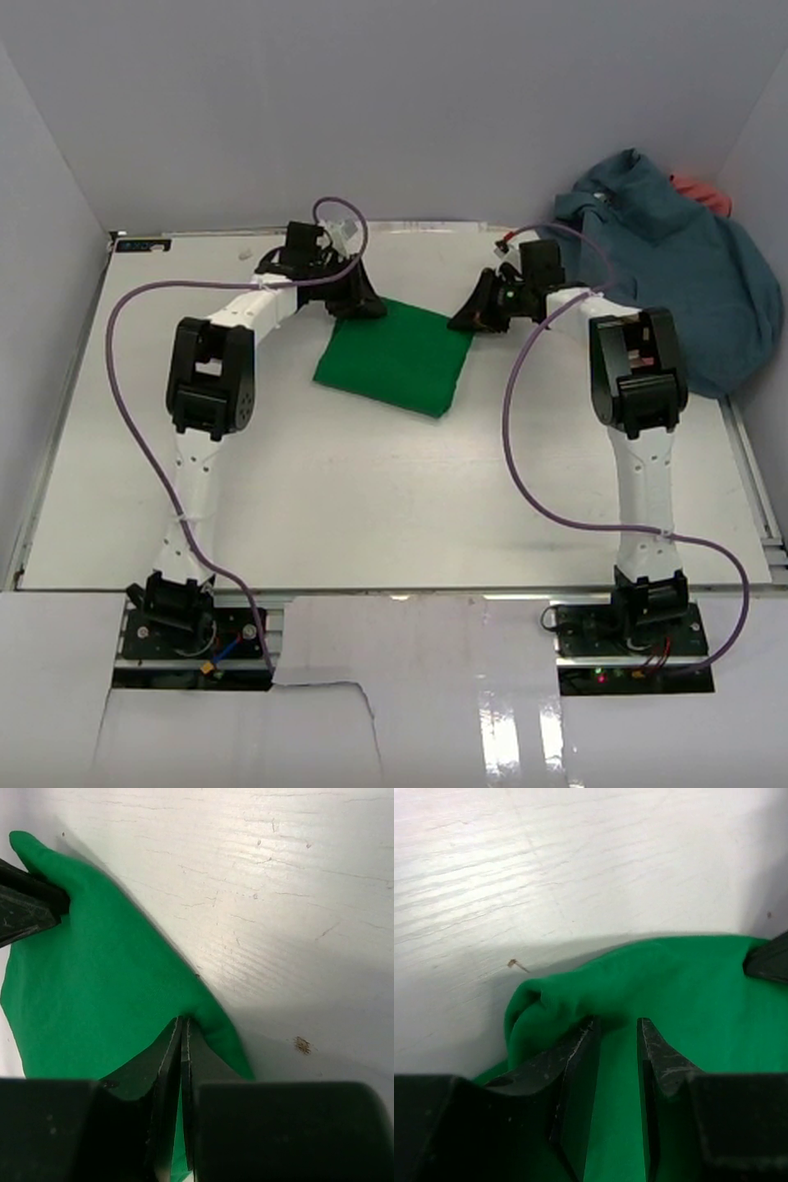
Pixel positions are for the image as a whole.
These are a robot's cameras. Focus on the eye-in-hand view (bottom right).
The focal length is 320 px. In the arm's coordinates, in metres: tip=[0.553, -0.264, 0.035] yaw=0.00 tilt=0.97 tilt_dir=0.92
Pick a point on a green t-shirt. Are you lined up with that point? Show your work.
Green t-shirt: pixel (715, 1018)
Where the gripper would land, going straight down: (611, 1022)
Gap right in the picture ≈ 0.083 m
Gap up in the picture ≈ -0.012 m
Picture right, in the arm's axes = (cos(yaw), sin(yaw)) = (cos(0.00), sin(0.00)) = (1.000, 0.000)
Picture up, in the arm's axes = (-sin(yaw), cos(yaw)) = (0.000, 1.000)
Move = gap right × picture right + gap up × picture up = 0.083 × (1.000, 0.000) + (-0.012) × (0.000, 1.000) = (0.083, -0.012) m
Goal = tip + move = (0.553, -0.264) + (0.083, -0.012) = (0.636, -0.276) m
Distance to move = √(0.083² + (-0.012)²) = 0.084 m
Lined up (within 0.02 m)? 0.084 ≥ 0.02, so no
